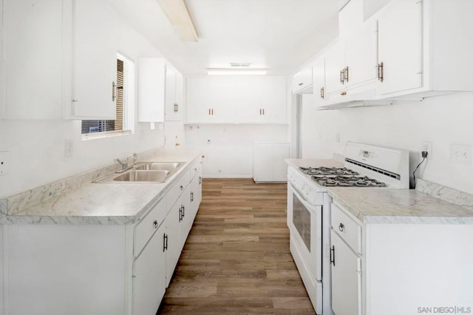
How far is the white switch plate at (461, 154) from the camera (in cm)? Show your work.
Opposite edges: (450, 154), (472, 154)
True size: about 12.3 cm
Size in pixels = 472 - 450 = 22 px
Focal length: about 270 px
Distance from the camera = focal length * true size / size in pixels = 270 * 12.3 / 22 = 151.0 cm
